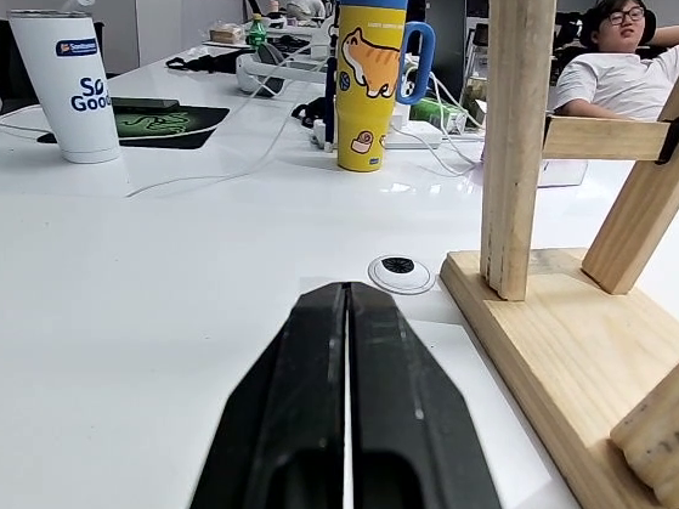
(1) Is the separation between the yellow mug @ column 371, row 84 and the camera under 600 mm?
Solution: yes
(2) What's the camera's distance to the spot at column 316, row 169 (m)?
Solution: 0.525 m
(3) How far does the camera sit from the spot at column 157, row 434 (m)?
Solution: 0.184 m
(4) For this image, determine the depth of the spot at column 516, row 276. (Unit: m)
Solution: 0.244 m
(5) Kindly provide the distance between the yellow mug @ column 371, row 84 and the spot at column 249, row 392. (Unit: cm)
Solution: 47.3 cm
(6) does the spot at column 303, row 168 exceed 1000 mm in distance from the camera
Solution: no
